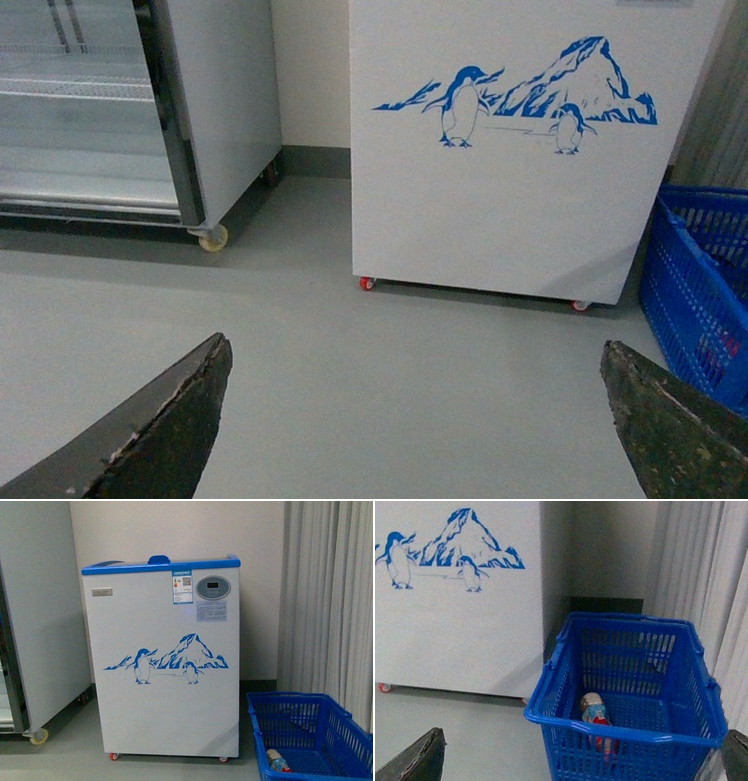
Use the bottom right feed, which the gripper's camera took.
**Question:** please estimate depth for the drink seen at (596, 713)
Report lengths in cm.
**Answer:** The depth of the drink seen at (596, 713) is 83.1 cm.

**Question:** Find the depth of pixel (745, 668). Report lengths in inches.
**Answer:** Measured from the camera, pixel (745, 668) is 19.9 in away.

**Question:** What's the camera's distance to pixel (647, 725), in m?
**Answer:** Pixel (647, 725) has a depth from the camera of 0.866 m.

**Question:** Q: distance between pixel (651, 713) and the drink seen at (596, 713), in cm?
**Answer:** The distance of pixel (651, 713) from the drink seen at (596, 713) is about 16.9 cm.

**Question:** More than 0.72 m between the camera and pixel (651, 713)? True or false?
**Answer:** true

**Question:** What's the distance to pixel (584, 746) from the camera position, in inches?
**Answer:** The camera sees pixel (584, 746) at a depth of 24.0 in.

